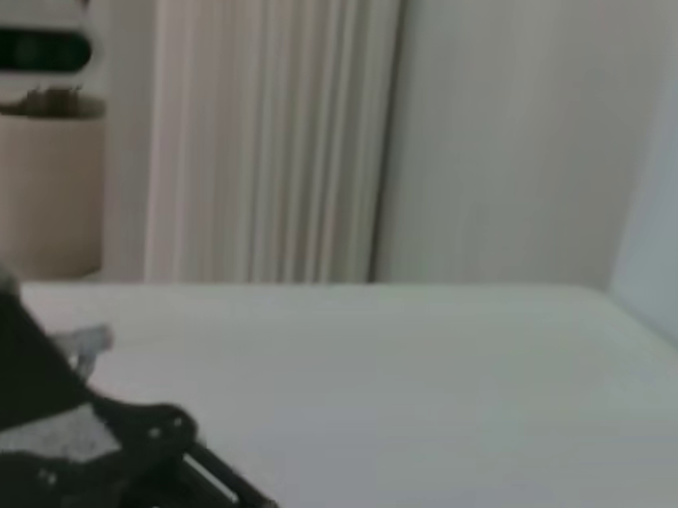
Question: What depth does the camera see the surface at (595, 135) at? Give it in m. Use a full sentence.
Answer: The surface at (595, 135) has a depth from the camera of 1.01 m.

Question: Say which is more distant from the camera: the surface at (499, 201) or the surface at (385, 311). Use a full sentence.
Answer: Between the surface at (499, 201) and the surface at (385, 311), the more distant from the lens is the surface at (499, 201).

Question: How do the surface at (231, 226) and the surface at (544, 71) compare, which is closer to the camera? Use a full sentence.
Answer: For the surface at (231, 226) versus the surface at (544, 71), closer to the camera is the surface at (544, 71).

